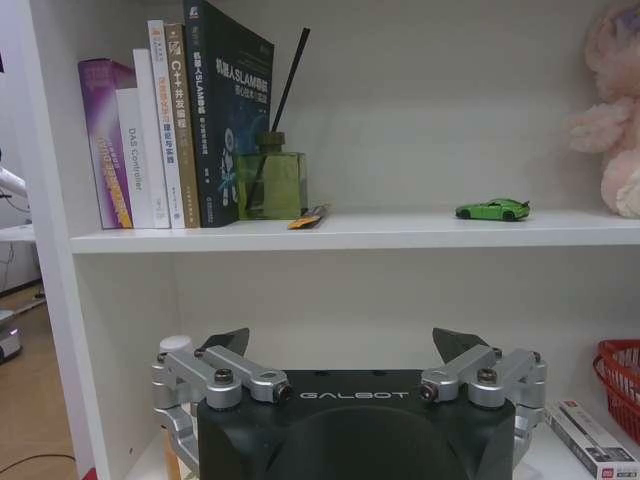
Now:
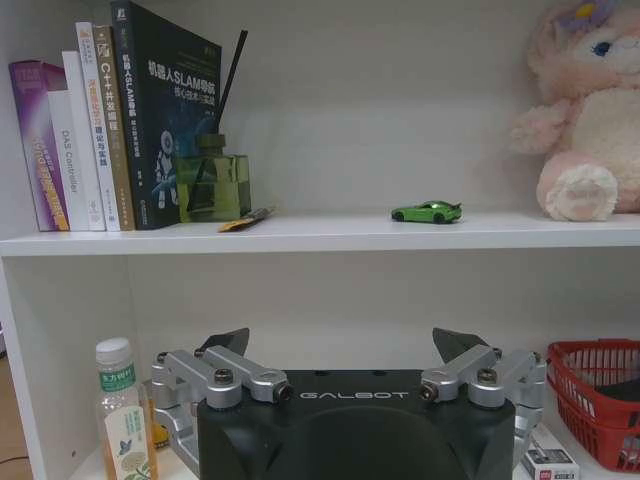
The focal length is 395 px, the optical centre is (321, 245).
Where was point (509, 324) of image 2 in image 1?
[556, 322]
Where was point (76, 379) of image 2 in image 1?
[132, 377]
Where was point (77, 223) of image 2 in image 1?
[141, 221]
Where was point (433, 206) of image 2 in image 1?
[501, 204]
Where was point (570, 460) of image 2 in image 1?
[631, 458]
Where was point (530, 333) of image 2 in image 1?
[577, 331]
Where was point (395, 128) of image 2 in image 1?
[446, 127]
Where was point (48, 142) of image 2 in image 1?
[114, 140]
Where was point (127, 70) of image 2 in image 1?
[197, 68]
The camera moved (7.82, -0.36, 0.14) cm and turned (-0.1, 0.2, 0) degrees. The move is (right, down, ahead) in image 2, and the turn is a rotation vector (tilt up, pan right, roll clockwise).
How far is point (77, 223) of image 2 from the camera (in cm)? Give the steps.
In image 1: (141, 221)
Lens distortion: small
Without the rotation = (141, 221) rotated by (0.1, -0.2, 0) degrees = (139, 220)
Shift in x = 139 - 77 = 62 px
Pixels from centre = 139 - 321 = -182 px
Depth = (focal length · move right - pixels from centre · move ahead) / shift = (395 · 7.82 - (-182) · 0.14) / 62 = (3088.9 - (-25.48)) / 62 = 3114.38 / 62 = 50.2 cm
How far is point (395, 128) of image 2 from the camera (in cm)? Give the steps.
In image 1: (446, 127)
Lens distortion: small
Without the rotation = (446, 127) rotated by (0.1, -0.2, 0) degrees = (445, 126)
Shift in x = 445 - 395 = 50 px
Pixels from centre = 445 - 321 = 124 px
Depth = (focal length · move right - pixels from centre · move ahead) / shift = (395 · 7.82 - 124 · 0.14) / 50 = (3088.9 - 17.36) / 50 = 3071.54 / 50 = 61.4 cm
